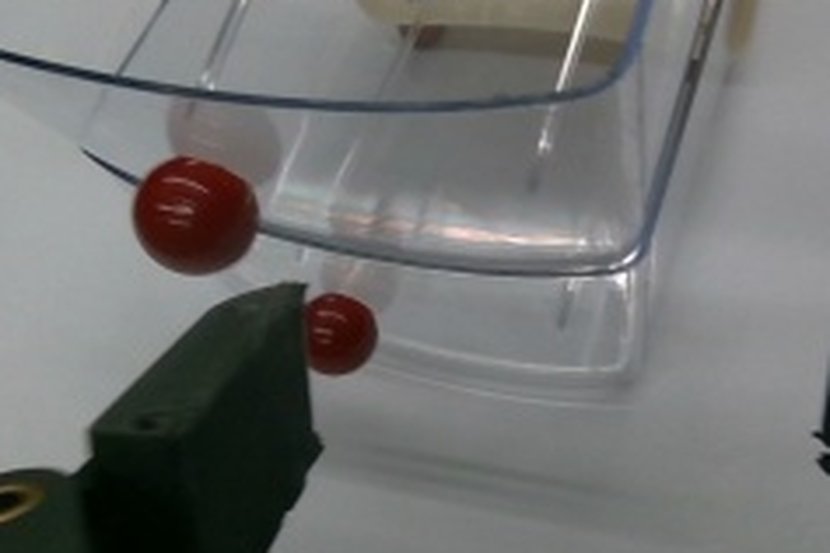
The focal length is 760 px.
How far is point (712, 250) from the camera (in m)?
0.202
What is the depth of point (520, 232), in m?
0.212
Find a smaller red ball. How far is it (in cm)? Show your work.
Position in the image: (341, 330)
Edges: (341, 295), (341, 376)
Span in pixels = 376 − 295 = 81 px
Real span ≈ 1.6 cm
Distance from the camera = focal length × real span ÷ span in pixels = 760 × 1.6 ÷ 81 = 15.0 cm
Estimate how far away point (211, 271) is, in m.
0.114
